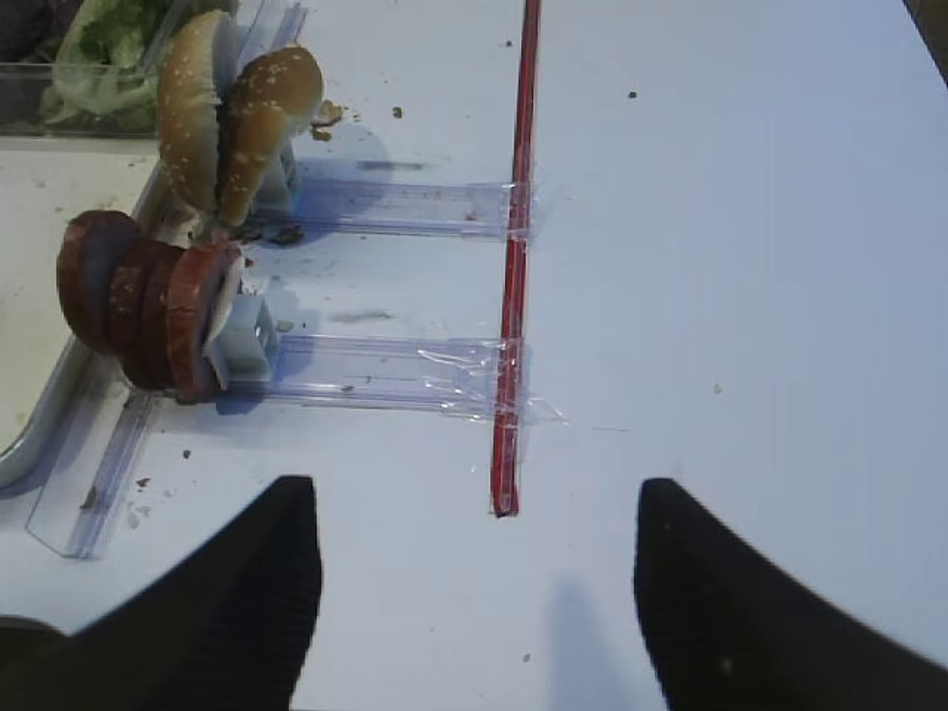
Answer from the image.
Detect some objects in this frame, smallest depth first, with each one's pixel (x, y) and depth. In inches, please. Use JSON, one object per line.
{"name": "brown burger patty", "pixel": [95, 242], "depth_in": 11.2}
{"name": "brown burger patty", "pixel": [199, 276], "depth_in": 11.5}
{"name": "red strip", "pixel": [505, 501], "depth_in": 11.9}
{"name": "sesame burger bun", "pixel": [197, 70], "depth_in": 12.2}
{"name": "sesame burger bun", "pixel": [276, 98], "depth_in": 13.0}
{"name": "green lettuce", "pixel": [104, 73], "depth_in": 15.7}
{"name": "clear plastic rail", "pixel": [474, 211], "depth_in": 15.8}
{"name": "clear plastic container", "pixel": [59, 89], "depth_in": 16.1}
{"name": "white tray", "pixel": [43, 184], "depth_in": 16.2}

